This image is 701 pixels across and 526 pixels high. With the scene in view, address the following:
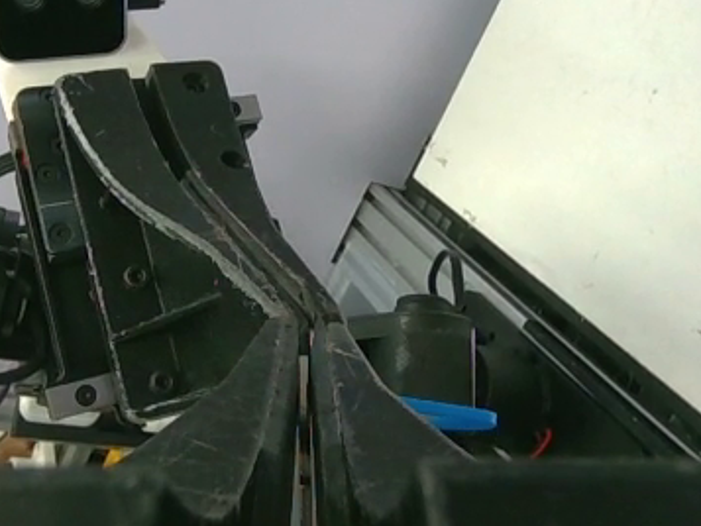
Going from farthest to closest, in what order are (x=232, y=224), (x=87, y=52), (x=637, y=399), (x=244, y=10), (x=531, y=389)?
1. (x=244, y=10)
2. (x=531, y=389)
3. (x=637, y=399)
4. (x=87, y=52)
5. (x=232, y=224)

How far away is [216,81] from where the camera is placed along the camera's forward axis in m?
0.234

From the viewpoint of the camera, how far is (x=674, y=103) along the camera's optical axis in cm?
49.1

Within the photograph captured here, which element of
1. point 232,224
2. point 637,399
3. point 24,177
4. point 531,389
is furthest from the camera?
point 531,389

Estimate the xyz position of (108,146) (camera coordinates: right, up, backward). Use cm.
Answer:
(-6.5, 3.2, -20.6)

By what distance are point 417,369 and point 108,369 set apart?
243 millimetres

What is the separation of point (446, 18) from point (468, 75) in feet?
0.238

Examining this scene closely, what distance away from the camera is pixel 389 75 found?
709mm

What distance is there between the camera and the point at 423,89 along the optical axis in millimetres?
730

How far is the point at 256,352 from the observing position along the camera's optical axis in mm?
122

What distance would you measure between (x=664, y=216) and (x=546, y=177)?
107 mm

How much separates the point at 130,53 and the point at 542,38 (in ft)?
1.409

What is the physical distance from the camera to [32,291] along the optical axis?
28.1cm

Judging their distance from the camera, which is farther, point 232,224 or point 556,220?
point 556,220

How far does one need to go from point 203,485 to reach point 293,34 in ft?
2.038

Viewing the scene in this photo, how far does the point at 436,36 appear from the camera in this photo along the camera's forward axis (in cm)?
71.0

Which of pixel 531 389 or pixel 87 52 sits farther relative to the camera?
pixel 531 389

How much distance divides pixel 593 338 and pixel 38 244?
383mm

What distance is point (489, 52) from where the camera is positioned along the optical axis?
653 millimetres

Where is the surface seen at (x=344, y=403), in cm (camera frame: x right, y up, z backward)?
(-0.1, -1.8, -10.0)

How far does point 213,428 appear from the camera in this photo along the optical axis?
9.0 centimetres

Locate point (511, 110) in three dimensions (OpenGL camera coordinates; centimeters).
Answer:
(12.7, 12.1, -61.6)
